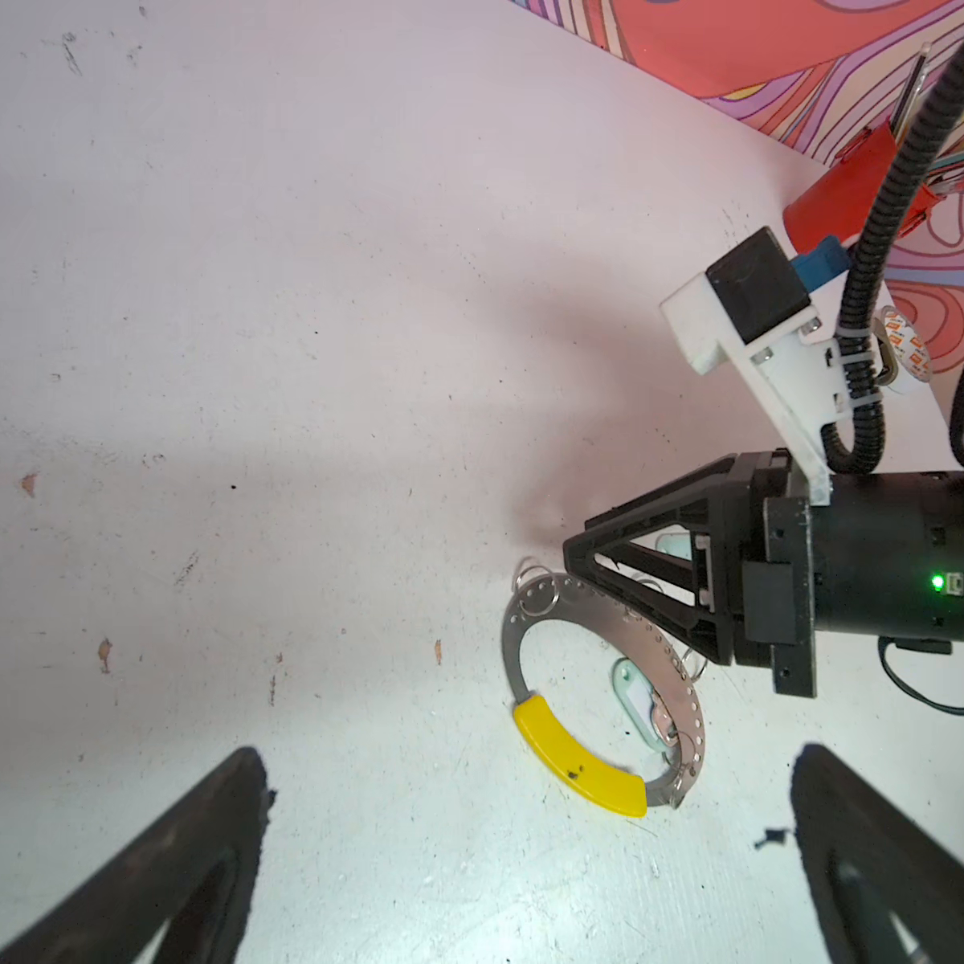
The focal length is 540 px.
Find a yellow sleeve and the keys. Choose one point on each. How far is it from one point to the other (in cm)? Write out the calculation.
Yellow sleeve: pixel (578, 773), depth ≈ 26.0 cm
Keys: pixel (639, 700), depth ≈ 29.1 cm
Gap across the image ≈ 4.1 cm
Depth gap = 29.1 - 26.0 = 3.1 cm
Distance = sqrt(gap across the image^2 + depth gap^2) = sqrt(4.1^2 + 3.1^2) = 5.1 cm
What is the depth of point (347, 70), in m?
0.34
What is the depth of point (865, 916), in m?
0.08
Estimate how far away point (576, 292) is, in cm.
38.0
